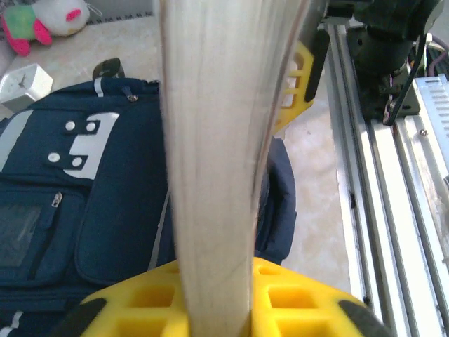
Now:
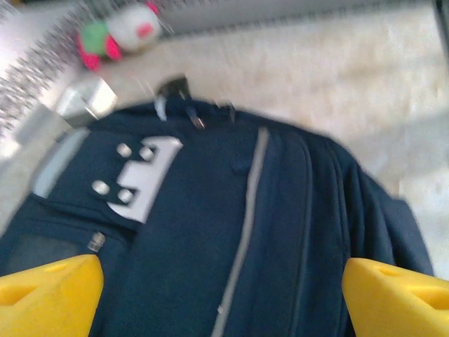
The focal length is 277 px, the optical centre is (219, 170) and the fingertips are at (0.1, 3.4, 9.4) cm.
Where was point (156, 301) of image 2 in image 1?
[112, 230]
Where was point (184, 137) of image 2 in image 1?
[121, 109]
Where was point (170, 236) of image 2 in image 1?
[117, 186]
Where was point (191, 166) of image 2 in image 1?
[128, 132]
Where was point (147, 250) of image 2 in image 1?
[100, 198]
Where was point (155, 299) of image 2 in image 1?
[111, 229]
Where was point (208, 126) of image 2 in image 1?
[140, 98]
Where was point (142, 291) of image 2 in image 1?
[100, 227]
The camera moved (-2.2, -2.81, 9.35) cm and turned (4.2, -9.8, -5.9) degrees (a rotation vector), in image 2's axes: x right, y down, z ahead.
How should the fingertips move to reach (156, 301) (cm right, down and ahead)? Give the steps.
Match in image 1: (112, 230)
Lens distortion: small
With the camera's turn undone = (112, 230) rotated by (-4.2, 9.8, 5.9) degrees = (156, 239)
Parallax in y = 239 - 301 = -62 px
Pixels from centre = 239 - 170 = 69 px
Depth = (focal length × move down - pixels from centre × move ahead) / parallax = (277 × (-2.81) - 69 × 9.35) / (-62) = (-778.37 - 645.15) / (-62) = -1423.52 / (-62) = 23.0 cm
Right of the camera = (x - centre x) × depth / focal length = (156 - 219) × 23.0 / 277 = -5.2 cm
Down from the camera = (y - centre y) × depth / focal length = (301 - 170) × 23.0 / 277 = 10.9 cm
From the fingertips = (right, down, depth) - fingertips = (-5.2, 10.9, 23.0) - (0.1, 3.4, 9.4) = (-5.3, 7.5, 13.6) cm
Between the fingers? no
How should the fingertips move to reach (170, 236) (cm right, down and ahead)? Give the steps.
Match in image 1: (117, 186)
Lens distortion: small
With the camera's turn undone = (117, 186) rotated by (-4.2, 9.8, 5.9) degrees = (166, 197)
Parallax in y = 197 - 236 = -39 px
Pixels from centre = 197 - 170 = 27 px
Depth = (focal length × move down - pixels from centre × move ahead) / parallax = (277 × (-2.81) - 27 × 9.35) / (-39) = (-778.37 - 252.45) / (-39) = -1030.82 / (-39) = 26.4 cm
Right of the camera = (x - centre x) × depth / focal length = (170 - 219) × 26.4 / 277 = -4.7 cm
Down from the camera = (y - centre y) × depth / focal length = (236 - 170) × 26.4 / 277 = 6.3 cm
From the fingertips = (right, down, depth) - fingertips = (-4.7, 6.3, 26.4) - (0.1, 3.4, 9.4) = (-4.8, 2.9, 17.0) cm
Between the fingers? no
